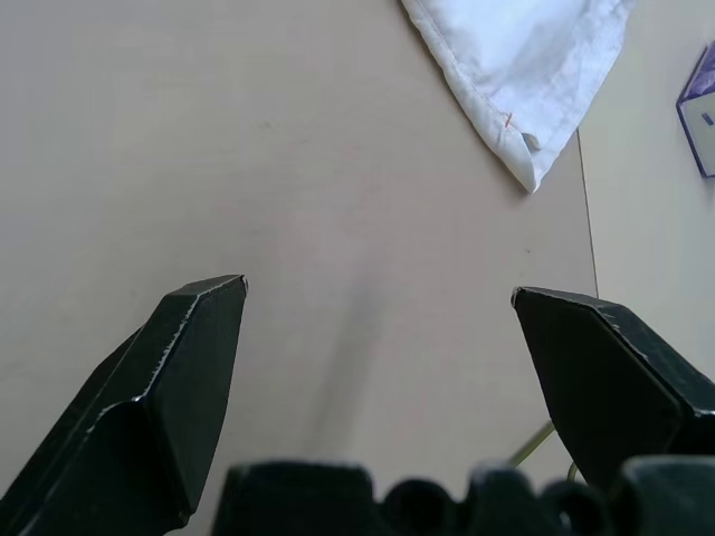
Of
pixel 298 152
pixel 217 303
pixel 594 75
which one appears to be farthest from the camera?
pixel 594 75

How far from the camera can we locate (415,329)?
19.2 centimetres

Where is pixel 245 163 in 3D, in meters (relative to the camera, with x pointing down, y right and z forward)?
(-0.035, -0.037, 0.151)

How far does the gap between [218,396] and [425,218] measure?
144mm

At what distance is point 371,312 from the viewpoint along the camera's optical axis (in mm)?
179

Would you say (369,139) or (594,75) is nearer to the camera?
(369,139)

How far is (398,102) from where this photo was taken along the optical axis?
0.200m

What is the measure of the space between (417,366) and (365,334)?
0.032 meters

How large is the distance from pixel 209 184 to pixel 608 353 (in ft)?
0.397

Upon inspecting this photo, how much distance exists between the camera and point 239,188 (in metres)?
0.149

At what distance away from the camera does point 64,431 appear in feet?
0.177

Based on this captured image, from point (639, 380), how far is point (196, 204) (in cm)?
12.5

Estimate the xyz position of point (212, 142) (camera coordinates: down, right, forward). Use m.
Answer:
(-0.041, -0.047, 0.145)

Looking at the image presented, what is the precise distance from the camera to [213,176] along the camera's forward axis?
5.68 inches

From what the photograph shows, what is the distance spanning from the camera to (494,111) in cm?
23.6

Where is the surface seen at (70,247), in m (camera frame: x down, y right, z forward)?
(-0.005, -0.077, 0.119)

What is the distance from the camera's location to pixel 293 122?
0.164m

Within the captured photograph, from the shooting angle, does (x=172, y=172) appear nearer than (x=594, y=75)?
Yes

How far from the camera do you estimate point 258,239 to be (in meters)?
0.152

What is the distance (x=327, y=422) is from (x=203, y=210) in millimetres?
88

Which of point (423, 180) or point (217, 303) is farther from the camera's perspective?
point (423, 180)

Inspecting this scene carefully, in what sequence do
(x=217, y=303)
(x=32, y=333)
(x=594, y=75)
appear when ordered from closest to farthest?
(x=217, y=303) < (x=32, y=333) < (x=594, y=75)

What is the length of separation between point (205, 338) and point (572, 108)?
29.5 centimetres
